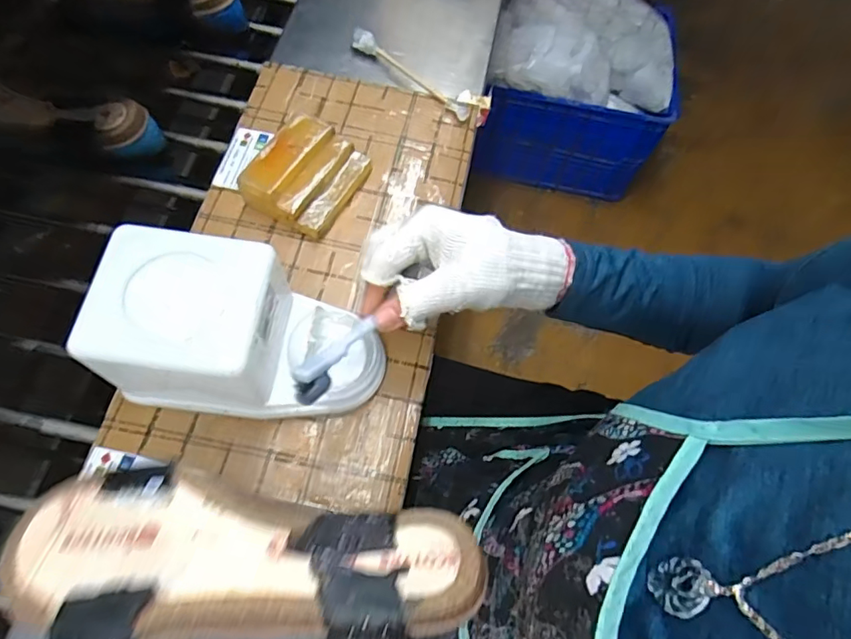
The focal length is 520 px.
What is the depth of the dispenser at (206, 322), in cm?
38.0
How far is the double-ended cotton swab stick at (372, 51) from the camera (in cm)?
55.7
